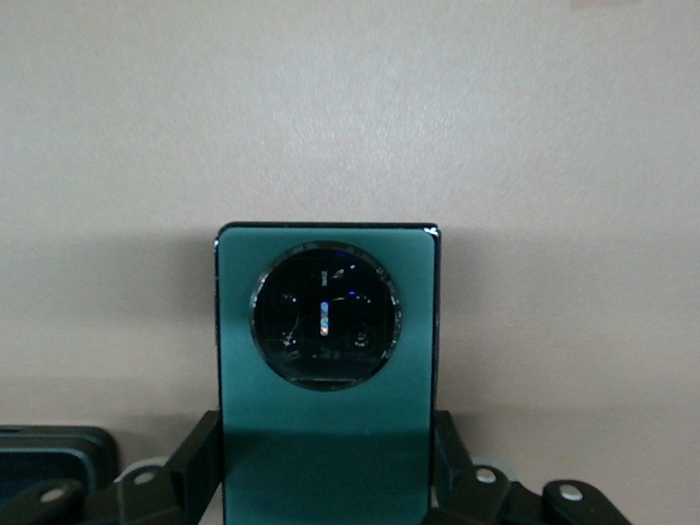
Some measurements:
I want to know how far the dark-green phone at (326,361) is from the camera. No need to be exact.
Approx. 13 cm.
